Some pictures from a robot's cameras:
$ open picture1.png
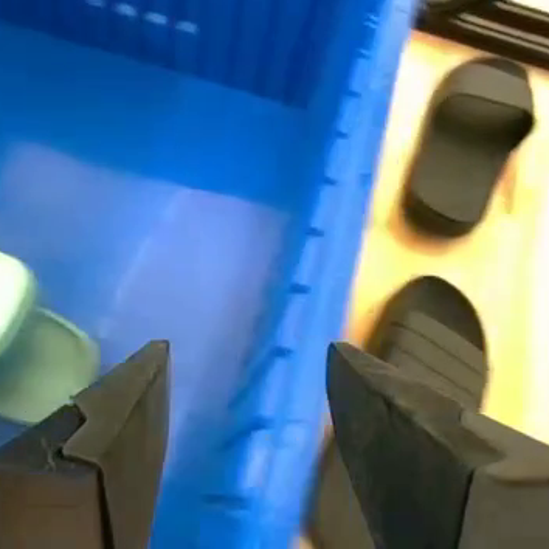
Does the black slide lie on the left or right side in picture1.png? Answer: Right.
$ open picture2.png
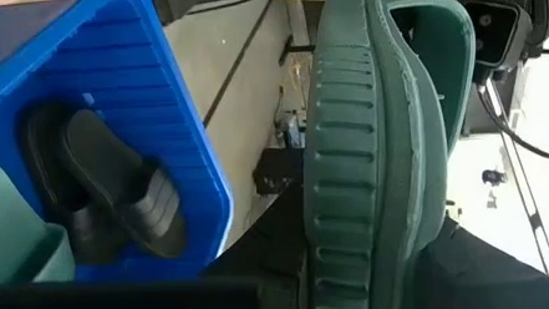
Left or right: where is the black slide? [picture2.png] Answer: Left.
